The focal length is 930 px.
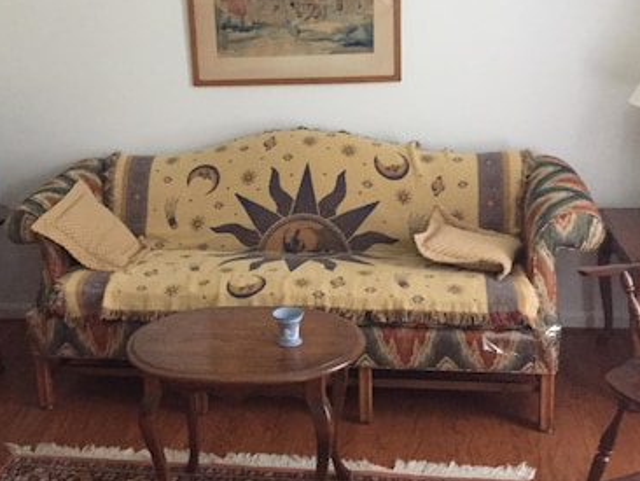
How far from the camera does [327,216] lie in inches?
147

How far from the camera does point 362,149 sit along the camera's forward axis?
380 centimetres

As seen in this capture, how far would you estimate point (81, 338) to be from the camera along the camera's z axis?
334 cm

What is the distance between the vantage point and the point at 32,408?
3484 millimetres

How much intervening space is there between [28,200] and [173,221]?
0.61 metres

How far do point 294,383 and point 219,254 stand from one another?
130 cm

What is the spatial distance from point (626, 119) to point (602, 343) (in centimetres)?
92

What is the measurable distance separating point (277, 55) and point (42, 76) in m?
1.05

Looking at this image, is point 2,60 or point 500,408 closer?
point 500,408

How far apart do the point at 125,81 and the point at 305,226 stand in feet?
3.44

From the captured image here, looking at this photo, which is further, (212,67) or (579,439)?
(212,67)

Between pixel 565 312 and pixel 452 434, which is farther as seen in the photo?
pixel 565 312

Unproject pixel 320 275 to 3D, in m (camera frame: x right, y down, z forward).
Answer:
(0.00, 0.12, 3.30)

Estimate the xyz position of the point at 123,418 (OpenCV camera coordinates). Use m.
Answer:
(-0.72, 0.66, 3.39)

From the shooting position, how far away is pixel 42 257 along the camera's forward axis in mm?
3405

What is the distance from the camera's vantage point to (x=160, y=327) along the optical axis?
109 inches

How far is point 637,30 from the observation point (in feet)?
12.3

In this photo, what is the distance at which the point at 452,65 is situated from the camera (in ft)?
12.7

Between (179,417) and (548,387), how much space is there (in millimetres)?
1306

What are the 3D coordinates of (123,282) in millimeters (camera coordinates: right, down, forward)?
(-709, 151, 3317)

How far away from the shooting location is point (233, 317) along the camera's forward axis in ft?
9.30
